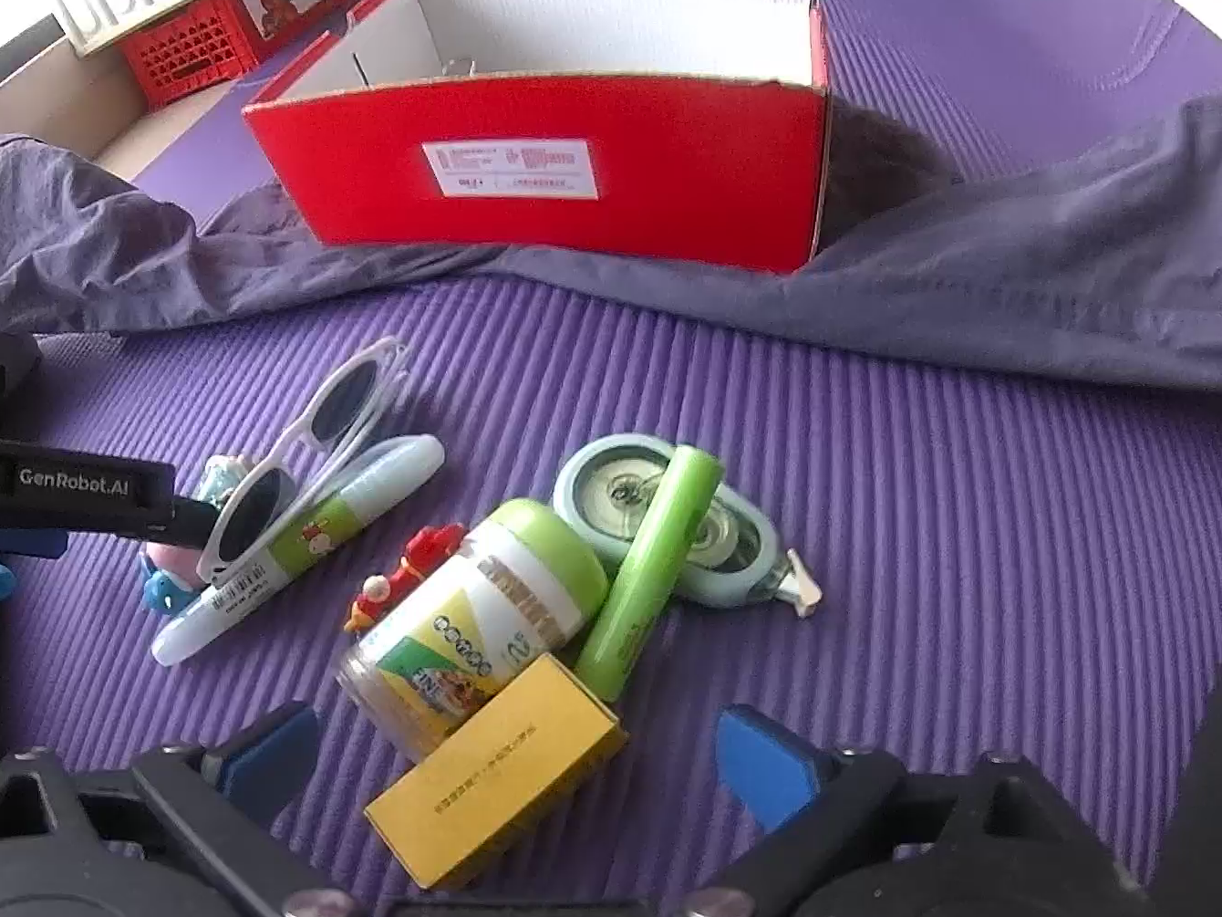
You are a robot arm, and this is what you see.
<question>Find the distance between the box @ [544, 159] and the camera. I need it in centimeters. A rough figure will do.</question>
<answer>26 cm.</answer>
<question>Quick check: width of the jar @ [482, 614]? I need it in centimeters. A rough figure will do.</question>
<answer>4 cm.</answer>
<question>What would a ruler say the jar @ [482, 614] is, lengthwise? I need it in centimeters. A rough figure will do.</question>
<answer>8 cm.</answer>
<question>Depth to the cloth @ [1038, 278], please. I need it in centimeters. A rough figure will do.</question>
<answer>21 cm.</answer>
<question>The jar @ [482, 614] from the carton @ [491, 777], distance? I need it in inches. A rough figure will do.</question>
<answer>2 in.</answer>
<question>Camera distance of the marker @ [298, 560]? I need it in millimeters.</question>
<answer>249 mm.</answer>
